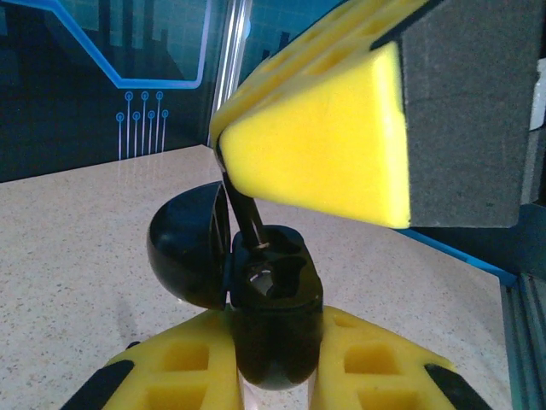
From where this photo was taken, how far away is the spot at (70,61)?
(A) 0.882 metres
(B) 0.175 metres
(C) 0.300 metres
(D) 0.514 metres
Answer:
D
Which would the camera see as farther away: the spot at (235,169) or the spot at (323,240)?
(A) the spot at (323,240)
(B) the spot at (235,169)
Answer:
A
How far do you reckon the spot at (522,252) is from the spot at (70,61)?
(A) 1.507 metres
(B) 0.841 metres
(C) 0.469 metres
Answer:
B
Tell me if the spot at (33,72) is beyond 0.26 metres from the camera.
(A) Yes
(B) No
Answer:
A
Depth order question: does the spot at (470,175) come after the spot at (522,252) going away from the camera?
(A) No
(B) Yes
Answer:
A
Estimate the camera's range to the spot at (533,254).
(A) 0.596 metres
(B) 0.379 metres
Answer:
A
